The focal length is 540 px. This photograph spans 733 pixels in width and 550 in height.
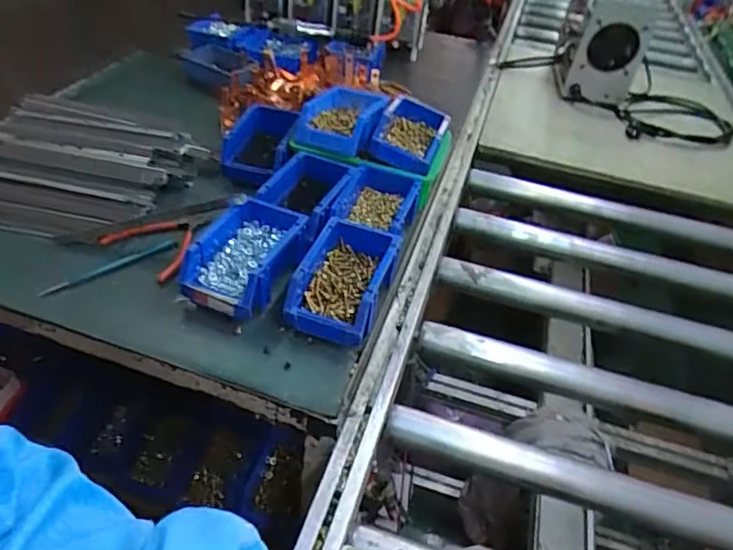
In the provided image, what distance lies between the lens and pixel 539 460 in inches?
24.03

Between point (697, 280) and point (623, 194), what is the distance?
0.259 metres

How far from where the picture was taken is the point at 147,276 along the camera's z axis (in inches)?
28.20

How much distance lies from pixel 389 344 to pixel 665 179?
866 millimetres

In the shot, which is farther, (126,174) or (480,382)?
(480,382)

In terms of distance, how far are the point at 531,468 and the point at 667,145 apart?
2.937 ft

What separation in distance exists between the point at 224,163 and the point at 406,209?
0.343 meters

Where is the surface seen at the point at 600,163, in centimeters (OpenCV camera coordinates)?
(53.1, -25.3, 121.5)

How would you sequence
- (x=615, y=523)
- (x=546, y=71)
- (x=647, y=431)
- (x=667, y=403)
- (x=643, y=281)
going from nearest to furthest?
(x=667, y=403) → (x=647, y=431) → (x=643, y=281) → (x=615, y=523) → (x=546, y=71)

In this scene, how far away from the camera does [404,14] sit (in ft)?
4.148

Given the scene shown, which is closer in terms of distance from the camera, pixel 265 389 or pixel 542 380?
pixel 265 389

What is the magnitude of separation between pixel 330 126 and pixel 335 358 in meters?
0.417

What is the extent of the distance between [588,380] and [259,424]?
55.8cm

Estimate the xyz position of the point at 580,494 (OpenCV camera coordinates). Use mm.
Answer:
(241, 247, 602)

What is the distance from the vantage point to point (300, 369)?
626 millimetres

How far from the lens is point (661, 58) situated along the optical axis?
143.0 centimetres

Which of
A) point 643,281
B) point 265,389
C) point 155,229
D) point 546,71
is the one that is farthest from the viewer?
point 546,71

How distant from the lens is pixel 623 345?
3.295ft

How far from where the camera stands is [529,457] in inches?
24.09

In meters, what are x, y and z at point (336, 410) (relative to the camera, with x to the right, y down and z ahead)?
(-0.033, 0.148, 0.584)

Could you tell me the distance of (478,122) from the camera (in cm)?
118.3

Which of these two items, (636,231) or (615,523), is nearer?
(636,231)

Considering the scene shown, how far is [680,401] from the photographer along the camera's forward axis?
681mm
